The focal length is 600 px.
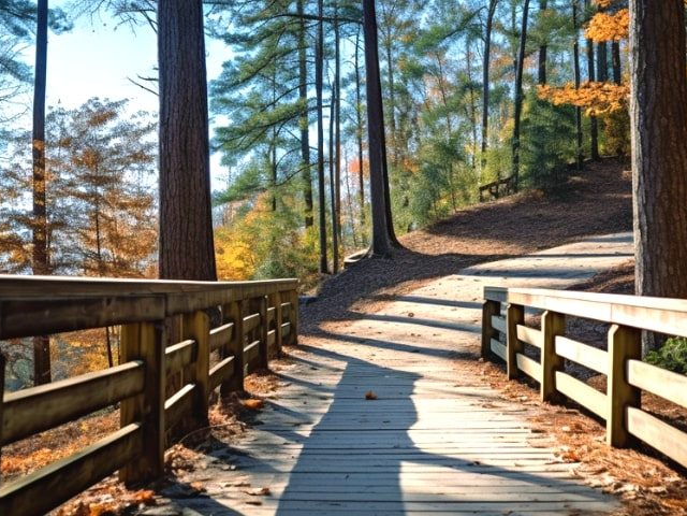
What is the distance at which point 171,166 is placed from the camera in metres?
6.70

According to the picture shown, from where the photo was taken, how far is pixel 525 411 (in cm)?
507

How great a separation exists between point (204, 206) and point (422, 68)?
24.0 meters

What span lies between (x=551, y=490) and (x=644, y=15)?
4.67 meters

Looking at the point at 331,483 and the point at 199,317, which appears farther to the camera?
the point at 199,317

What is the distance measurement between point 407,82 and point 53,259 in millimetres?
20817

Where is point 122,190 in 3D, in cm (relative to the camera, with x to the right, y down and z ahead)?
(-607, -184, 1666)

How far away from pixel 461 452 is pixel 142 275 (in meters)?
15.0

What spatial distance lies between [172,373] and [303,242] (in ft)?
79.5

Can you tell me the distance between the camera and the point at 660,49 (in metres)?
5.63

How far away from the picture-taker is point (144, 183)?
17.4 metres

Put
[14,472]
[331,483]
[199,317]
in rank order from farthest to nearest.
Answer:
[14,472], [199,317], [331,483]

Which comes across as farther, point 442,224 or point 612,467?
point 442,224

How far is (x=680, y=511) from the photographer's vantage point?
2.88 m

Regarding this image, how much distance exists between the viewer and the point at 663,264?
560cm

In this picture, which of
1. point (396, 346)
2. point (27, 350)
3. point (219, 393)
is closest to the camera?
point (219, 393)

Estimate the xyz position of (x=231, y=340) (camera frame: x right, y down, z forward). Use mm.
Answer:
(-982, 719, 5298)

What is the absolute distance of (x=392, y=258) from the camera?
1873 centimetres

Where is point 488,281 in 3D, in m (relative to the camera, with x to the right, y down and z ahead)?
(3.49, 0.55, 14.50)

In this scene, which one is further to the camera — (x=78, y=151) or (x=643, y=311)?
(x=78, y=151)

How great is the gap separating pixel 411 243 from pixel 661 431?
58.4ft

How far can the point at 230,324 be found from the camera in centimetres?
532

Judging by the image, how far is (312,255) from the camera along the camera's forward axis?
27195 mm
